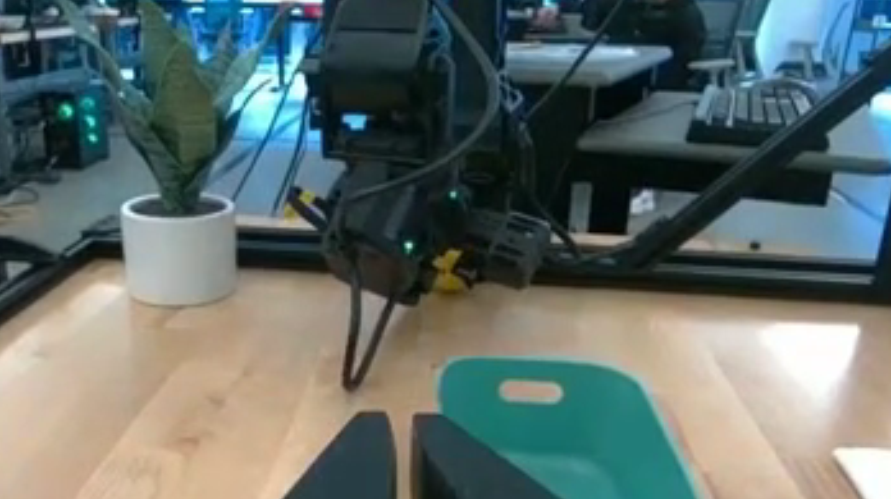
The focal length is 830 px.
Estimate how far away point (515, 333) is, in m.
0.630
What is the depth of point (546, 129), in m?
1.076
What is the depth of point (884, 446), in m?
0.477
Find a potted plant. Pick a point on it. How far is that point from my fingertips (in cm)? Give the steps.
Where the fingertips would meet: pixel (408, 457), depth ≈ 11.0 cm
Potted plant: pixel (175, 108), depth ≈ 63.2 cm
Ahead = object depth − fingertip depth = 63.2 − 11.0 = 52.2 cm
Right of the fingertips ≈ -12.9 cm
Down from the fingertips ≈ -17.4 cm
Total distance = √(ahead² + right² + down²) = √(52.2² + (-12.9)² + (-17.4)²) = 56.5 cm
